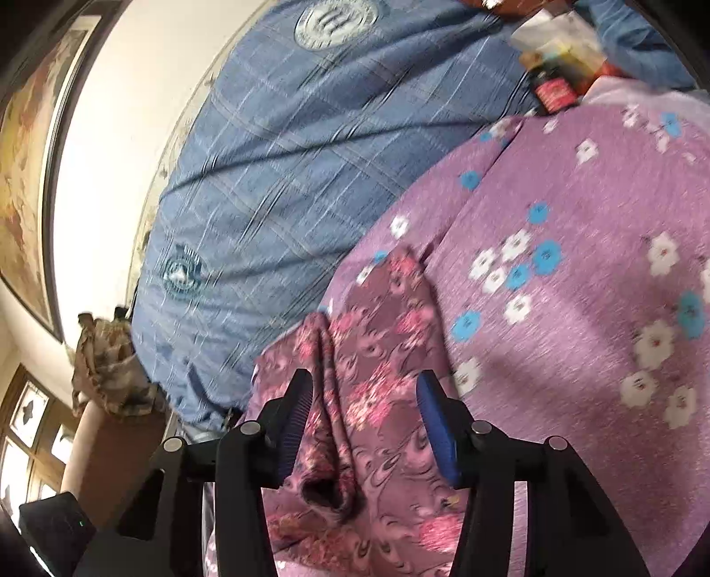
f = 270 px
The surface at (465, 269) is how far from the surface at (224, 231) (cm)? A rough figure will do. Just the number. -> 38
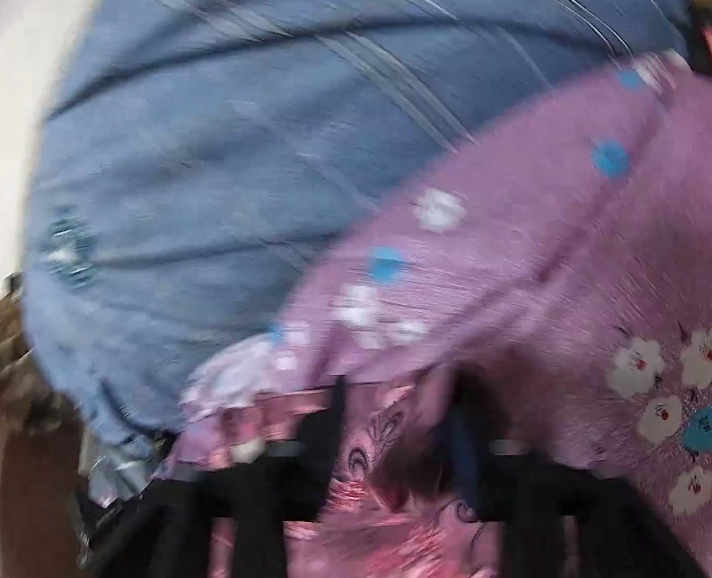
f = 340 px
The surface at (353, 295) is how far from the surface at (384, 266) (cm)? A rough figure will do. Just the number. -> 3
